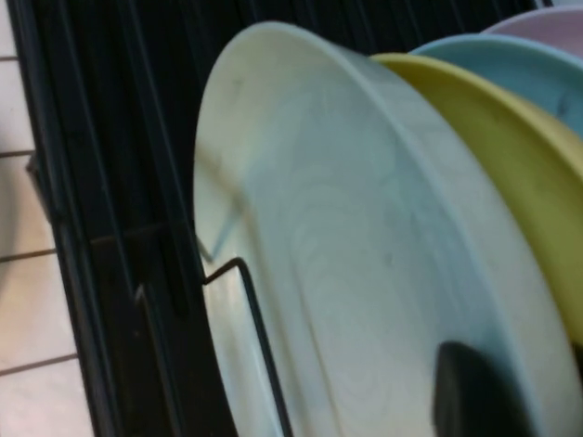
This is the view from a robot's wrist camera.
In the actual world, the spot at pixel column 47, row 392 is how far from the spot at pixel column 19, row 177? Answer: Approximately 102 mm.
Depth reading at the spot at pixel column 48, row 378? Answer: Approximately 263 mm.
How far from the camera would you say the spot at pixel column 265, row 14 is? Answer: Approximately 302 mm.
how far apart the spot at pixel column 265, row 14 and the spot at pixel column 73, row 424 Answer: Approximately 227 mm.
Give me the range from the camera to the spot at pixel column 73, row 424. Answer: Approximately 261 mm.
